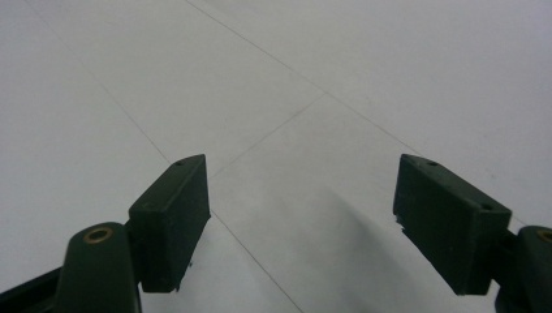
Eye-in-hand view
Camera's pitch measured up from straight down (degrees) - 34°
